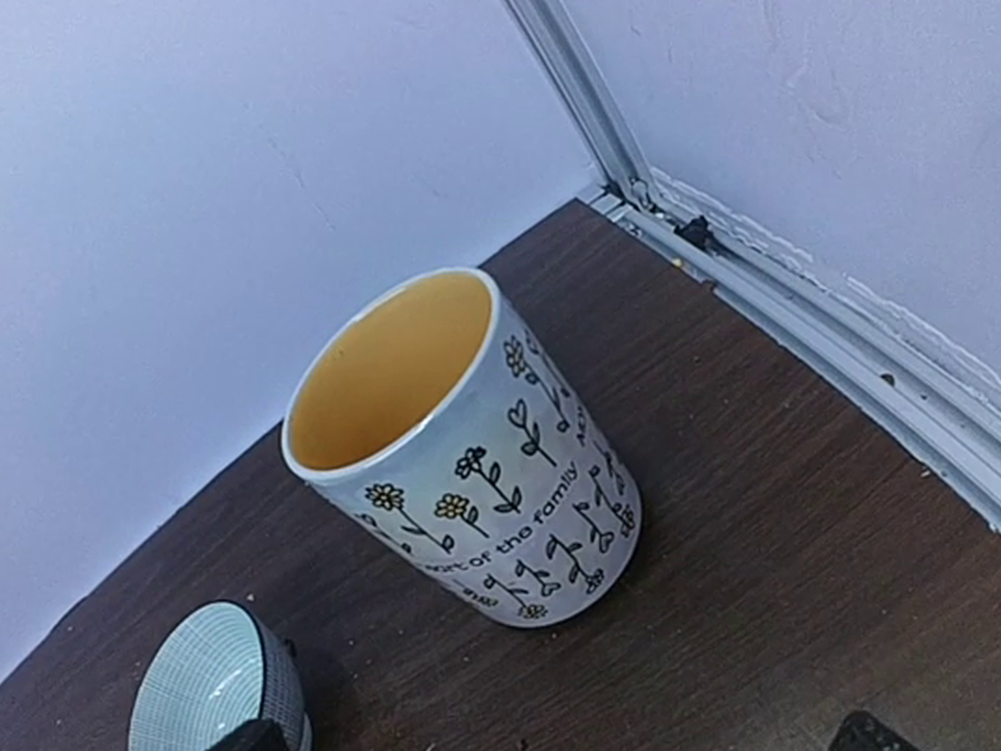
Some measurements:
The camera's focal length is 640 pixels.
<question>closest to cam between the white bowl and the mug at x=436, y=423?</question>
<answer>Looks like the mug.</answer>
